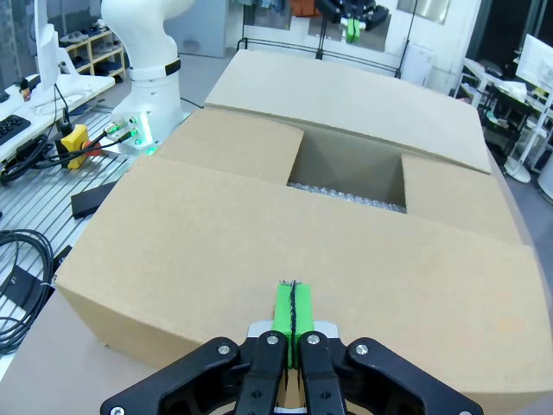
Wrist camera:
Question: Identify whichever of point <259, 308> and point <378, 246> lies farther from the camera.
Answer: point <378, 246>

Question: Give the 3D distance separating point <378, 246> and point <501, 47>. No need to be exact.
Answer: 4306 millimetres

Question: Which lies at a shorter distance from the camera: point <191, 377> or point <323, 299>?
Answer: point <191, 377>

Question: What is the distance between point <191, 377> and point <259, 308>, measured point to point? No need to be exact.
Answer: 82 millimetres

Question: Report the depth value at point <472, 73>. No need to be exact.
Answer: 2617 millimetres

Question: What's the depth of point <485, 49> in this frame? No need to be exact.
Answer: 2913 millimetres

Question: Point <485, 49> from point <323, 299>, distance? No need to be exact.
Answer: 4257 millimetres

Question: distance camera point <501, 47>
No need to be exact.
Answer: 2823 millimetres

